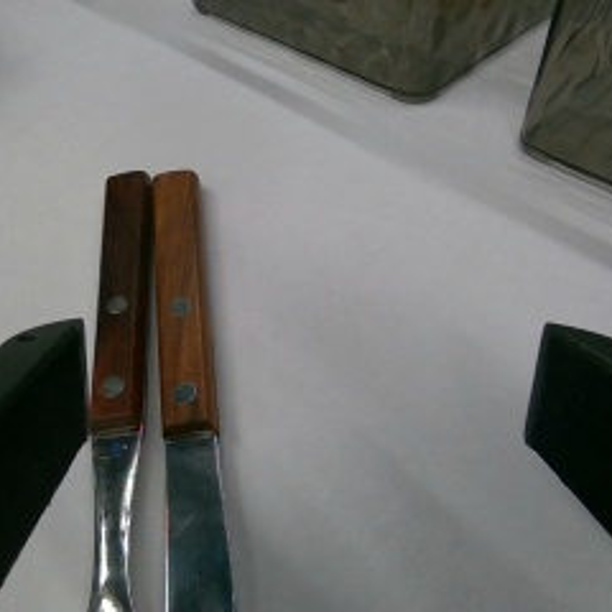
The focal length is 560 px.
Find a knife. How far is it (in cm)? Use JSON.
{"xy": [197, 549], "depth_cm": 11.8}
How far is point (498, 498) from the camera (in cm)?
12.0
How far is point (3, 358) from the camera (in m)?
0.079
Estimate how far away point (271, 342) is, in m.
0.153
